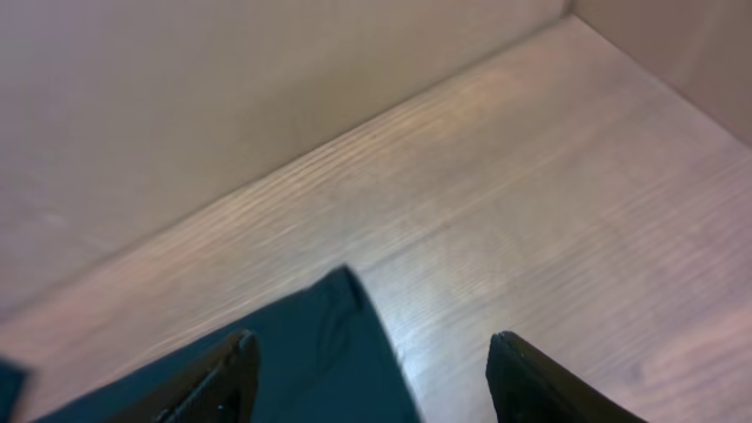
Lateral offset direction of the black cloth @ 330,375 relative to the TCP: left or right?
Left.

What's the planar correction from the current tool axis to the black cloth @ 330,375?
4.1 cm to the left and 22.1 cm down.

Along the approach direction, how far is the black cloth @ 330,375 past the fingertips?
Roughly 19.0 cm.

